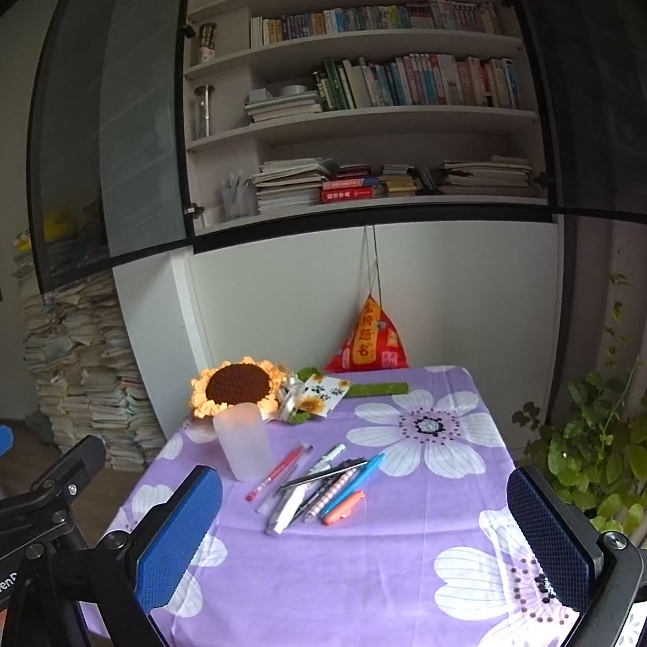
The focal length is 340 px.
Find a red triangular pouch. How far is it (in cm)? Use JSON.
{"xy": [369, 338], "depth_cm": 79.3}
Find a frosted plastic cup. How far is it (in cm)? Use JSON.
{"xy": [244, 440], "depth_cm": 42.6}
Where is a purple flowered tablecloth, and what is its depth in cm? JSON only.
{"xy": [369, 586], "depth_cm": 29.7}
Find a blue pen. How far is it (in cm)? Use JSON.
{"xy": [355, 482], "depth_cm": 43.7}
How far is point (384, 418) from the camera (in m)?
0.578
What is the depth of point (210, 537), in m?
0.358
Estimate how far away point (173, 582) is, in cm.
6.8
